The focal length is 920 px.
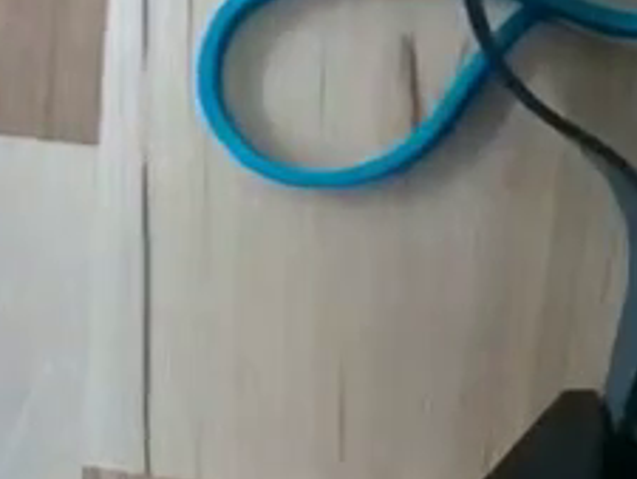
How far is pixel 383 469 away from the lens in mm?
110

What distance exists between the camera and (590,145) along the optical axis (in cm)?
9.7

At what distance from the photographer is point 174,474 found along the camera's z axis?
4.64 inches

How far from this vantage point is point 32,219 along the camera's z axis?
0.391 ft

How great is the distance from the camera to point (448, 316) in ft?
0.346

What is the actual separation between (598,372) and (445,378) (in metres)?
0.018

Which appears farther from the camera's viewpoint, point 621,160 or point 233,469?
point 233,469

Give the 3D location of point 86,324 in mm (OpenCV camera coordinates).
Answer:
(-27, 10, 119)

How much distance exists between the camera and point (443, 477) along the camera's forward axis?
4.24 inches

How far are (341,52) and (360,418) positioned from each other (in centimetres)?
4.2

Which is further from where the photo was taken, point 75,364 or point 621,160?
point 75,364

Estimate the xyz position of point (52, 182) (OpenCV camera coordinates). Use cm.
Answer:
(-3.0, -0.6, 11.8)

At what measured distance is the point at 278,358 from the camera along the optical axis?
0.112 metres

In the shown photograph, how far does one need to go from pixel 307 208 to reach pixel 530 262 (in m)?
0.026

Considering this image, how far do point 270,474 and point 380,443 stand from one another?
1.4cm

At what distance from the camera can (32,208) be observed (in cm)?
11.9

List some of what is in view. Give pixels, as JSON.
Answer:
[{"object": "blue rubber band", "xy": [451, 43]}]
